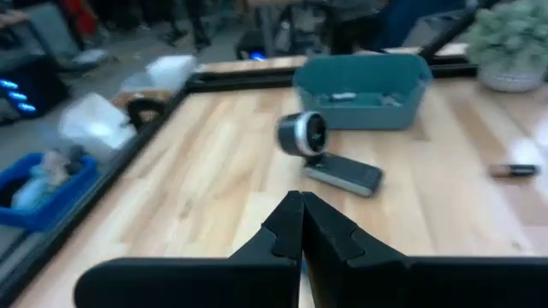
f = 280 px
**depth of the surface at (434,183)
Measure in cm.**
35.2 centimeters

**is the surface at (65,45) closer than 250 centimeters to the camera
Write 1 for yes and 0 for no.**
0

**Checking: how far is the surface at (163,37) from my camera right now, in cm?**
449.5 centimeters

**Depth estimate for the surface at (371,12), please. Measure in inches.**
22.7 inches

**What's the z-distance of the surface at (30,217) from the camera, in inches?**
57.6 inches

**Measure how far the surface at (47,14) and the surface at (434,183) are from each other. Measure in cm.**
459.3 centimeters

